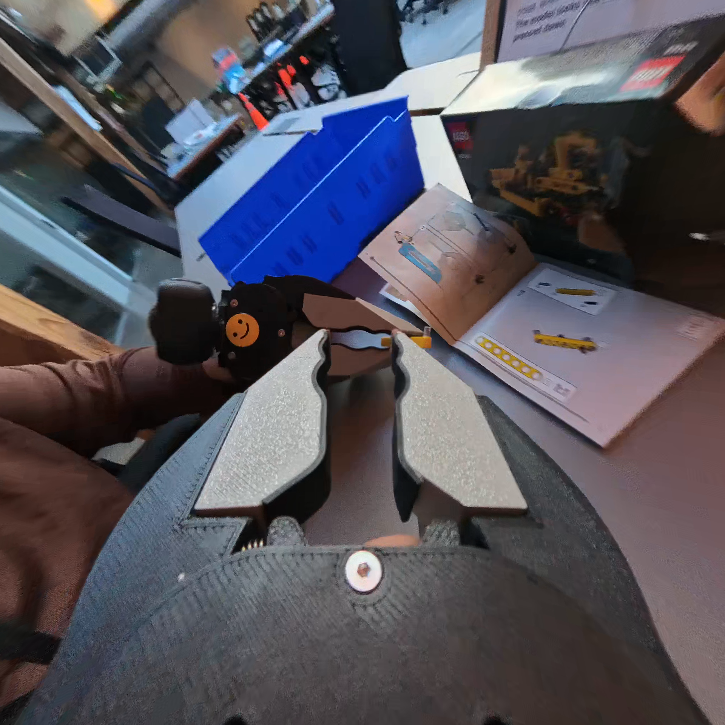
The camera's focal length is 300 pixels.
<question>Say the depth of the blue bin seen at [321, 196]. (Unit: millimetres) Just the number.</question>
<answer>337</answer>
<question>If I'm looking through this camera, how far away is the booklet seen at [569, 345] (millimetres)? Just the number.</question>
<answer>207</answer>
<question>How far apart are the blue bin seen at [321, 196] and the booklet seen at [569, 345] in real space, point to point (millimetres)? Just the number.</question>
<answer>285</answer>
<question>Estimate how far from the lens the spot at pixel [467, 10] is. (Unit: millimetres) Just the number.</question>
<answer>3359</answer>
